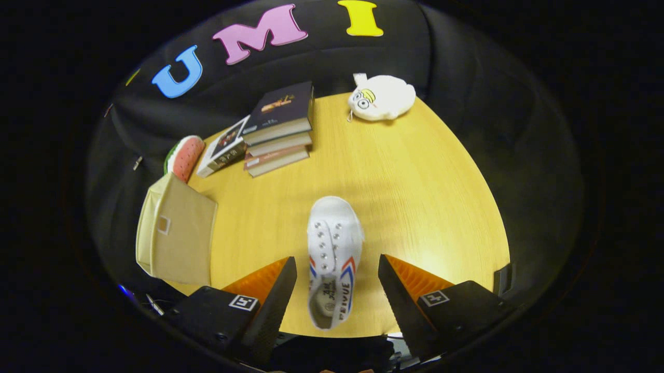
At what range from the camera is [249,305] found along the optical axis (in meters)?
0.060

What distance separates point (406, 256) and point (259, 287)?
8.59 inches

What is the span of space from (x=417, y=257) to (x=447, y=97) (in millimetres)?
764

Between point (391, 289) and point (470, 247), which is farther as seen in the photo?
point (470, 247)

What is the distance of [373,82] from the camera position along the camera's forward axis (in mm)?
339

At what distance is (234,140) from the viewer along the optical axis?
0.395 m

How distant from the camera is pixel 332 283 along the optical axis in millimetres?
199

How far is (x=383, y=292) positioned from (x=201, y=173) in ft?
2.041

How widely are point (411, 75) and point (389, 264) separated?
2.667 feet

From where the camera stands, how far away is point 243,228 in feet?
1.088

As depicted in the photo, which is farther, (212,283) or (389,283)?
(212,283)

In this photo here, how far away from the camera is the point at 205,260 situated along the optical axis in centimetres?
28.8

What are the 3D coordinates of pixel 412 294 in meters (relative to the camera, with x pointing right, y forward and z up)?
(0.046, 0.077, -0.070)

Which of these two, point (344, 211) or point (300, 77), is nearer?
point (344, 211)

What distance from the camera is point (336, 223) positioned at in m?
0.241

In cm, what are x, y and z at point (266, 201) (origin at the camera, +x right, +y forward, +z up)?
(-15.4, 35.2, -2.1)

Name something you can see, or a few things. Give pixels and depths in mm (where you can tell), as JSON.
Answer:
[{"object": "white canvas shoe", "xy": [333, 257], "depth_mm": 215}, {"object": "white plush toy", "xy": [382, 97], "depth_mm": 331}, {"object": "watermelon-slice cushion", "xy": [183, 155]}, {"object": "yellow wooden table", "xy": [415, 197], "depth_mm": 277}, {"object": "beige fabric storage box", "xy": [176, 235]}]

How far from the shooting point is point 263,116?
0.335 meters
